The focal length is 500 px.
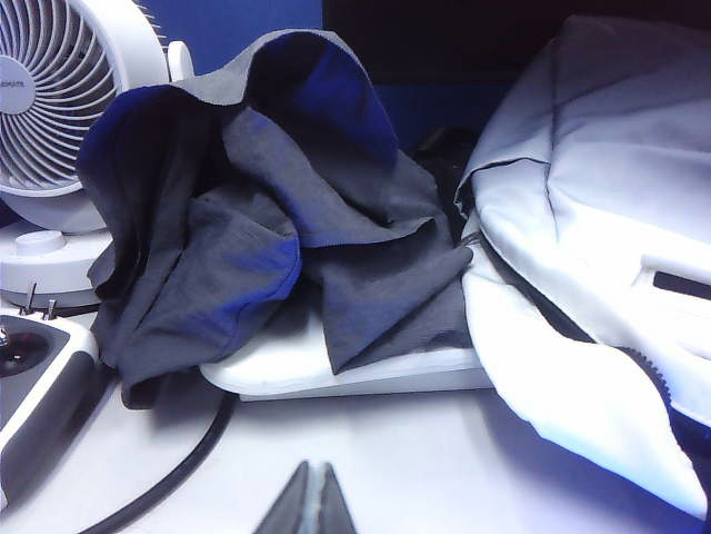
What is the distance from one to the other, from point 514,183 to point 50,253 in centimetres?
44.7

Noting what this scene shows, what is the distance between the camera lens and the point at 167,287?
0.349 metres

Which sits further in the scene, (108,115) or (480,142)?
(480,142)

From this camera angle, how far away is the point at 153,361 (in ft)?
1.013

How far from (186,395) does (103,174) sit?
0.168 metres

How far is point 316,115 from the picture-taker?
0.351 meters

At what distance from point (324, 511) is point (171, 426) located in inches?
11.70

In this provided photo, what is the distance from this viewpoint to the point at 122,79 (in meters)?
0.429

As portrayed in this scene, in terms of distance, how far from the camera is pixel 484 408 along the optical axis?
13.99 inches

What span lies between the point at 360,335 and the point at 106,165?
0.214 meters

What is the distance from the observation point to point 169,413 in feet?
1.168

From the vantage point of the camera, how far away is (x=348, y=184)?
362mm

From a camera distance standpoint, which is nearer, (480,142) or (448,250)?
(448,250)

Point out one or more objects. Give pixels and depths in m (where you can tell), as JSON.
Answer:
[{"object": "black cable", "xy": [179, 473]}, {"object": "backpack", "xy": [600, 256], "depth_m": 0.339}, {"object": "clothes", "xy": [279, 234], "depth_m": 0.303}, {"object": "white fan", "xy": [67, 100], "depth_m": 0.434}]

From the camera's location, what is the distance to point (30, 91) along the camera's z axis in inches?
16.93

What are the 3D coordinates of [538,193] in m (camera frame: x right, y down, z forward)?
(0.131, -0.057, 0.382)

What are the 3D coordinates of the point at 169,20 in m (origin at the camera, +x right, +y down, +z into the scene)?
(-0.242, -0.306, 0.628)
